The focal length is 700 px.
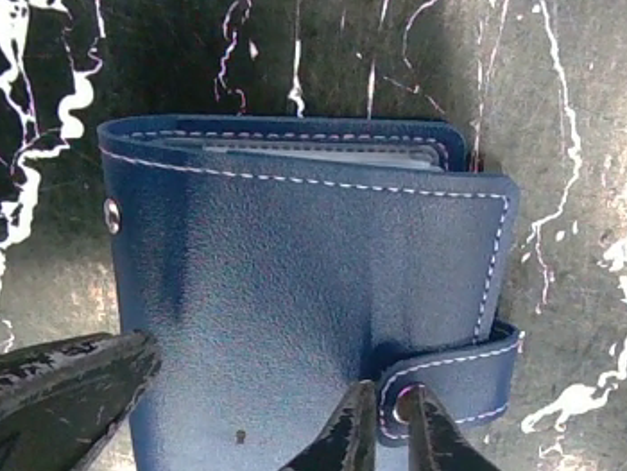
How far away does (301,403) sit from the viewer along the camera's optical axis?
0.491 ft

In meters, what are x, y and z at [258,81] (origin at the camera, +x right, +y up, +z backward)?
(-0.010, 0.030, -0.145)

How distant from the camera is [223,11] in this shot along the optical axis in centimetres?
14.0

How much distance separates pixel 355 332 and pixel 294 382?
1.8 cm

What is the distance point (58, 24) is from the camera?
143 mm

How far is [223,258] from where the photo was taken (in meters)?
0.14

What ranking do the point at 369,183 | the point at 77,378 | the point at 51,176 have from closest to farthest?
the point at 77,378
the point at 369,183
the point at 51,176

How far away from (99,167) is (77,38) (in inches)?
0.98

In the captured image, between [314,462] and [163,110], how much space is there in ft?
0.26

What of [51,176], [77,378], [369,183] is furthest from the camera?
[51,176]

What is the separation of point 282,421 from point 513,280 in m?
0.06

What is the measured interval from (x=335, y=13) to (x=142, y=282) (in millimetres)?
64

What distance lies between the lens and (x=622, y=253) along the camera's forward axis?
154 millimetres

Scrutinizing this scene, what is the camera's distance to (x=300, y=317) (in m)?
0.14

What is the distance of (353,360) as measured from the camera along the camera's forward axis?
0.476 ft

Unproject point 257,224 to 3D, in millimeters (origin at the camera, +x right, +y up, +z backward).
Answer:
(-10, 2, -134)

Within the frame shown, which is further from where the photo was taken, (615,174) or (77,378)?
(615,174)

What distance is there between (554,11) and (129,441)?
13.9cm

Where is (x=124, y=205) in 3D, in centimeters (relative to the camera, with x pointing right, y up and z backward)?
(-3.5, 0.5, -13.8)

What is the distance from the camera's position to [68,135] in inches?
5.92

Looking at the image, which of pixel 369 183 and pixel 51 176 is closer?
pixel 369 183

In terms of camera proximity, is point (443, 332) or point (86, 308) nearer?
point (443, 332)

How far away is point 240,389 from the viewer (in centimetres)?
14.9
